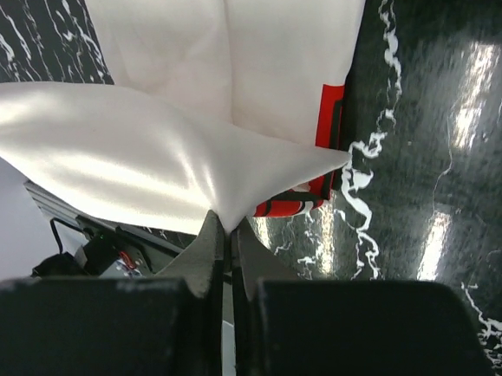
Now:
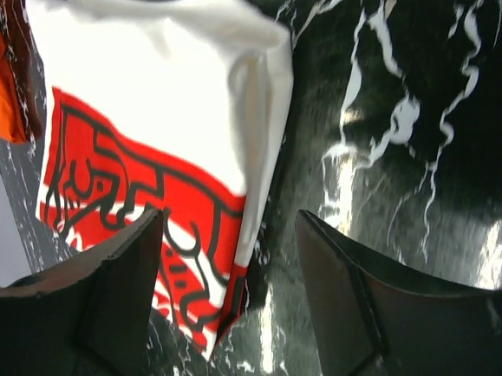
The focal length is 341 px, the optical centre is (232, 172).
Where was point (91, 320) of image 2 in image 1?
on the gripper
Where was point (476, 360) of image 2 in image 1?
on the gripper
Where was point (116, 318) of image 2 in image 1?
on the gripper
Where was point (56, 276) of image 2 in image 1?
on the gripper
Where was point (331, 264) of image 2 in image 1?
on the gripper
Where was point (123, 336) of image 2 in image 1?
on the gripper
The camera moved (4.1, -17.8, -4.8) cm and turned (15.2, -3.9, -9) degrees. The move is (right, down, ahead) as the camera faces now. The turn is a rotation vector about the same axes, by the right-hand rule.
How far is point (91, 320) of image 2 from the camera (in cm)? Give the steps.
In image 1: it moves with the camera, so can't triangulate
Depth by eye: about 7.4 cm
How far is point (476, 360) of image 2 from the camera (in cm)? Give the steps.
In image 1: it moves with the camera, so can't triangulate
Depth by eye: about 4.5 cm
